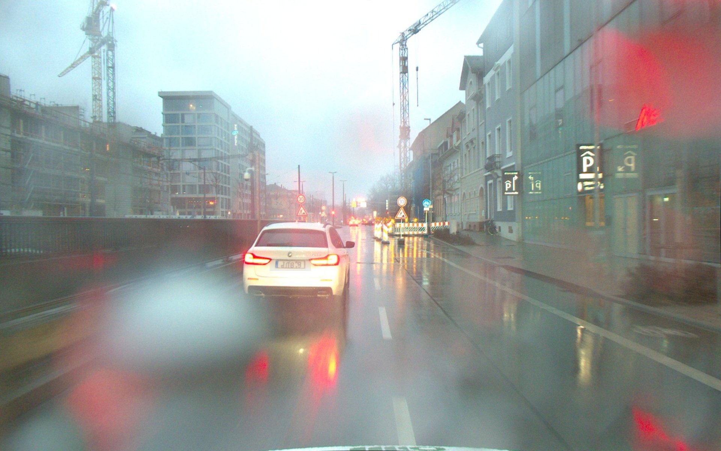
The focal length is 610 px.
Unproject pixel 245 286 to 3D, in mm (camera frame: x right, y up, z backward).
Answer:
(-1910, -969, -9535)

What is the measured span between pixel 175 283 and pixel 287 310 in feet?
6.31

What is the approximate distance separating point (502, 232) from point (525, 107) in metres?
9.34

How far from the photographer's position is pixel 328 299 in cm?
956

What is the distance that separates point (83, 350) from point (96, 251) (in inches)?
59.9

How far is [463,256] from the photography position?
1914 inches

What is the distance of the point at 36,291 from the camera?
608 cm

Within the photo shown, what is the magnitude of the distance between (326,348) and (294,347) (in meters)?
0.49

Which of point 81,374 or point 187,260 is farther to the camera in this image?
point 187,260

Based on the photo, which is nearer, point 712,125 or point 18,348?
point 18,348

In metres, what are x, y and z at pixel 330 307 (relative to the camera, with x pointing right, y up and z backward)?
(-0.57, -1.29, -9.55)

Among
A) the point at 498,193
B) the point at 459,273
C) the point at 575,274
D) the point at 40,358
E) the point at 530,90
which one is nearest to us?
the point at 40,358

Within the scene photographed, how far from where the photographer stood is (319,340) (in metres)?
9.48

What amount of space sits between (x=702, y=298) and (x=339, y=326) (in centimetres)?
729

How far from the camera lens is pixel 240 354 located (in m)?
9.44

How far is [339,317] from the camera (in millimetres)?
9536

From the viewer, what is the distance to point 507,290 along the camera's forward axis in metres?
41.9

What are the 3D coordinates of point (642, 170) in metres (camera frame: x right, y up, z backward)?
(10.09, 1.79, -22.18)

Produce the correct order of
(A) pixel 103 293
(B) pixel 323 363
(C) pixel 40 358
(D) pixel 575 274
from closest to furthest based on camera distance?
1. (C) pixel 40 358
2. (A) pixel 103 293
3. (B) pixel 323 363
4. (D) pixel 575 274

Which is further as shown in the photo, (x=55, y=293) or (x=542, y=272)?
(x=542, y=272)

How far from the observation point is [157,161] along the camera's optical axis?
1271 inches

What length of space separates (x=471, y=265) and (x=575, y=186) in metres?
19.6

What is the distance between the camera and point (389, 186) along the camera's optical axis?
130ft
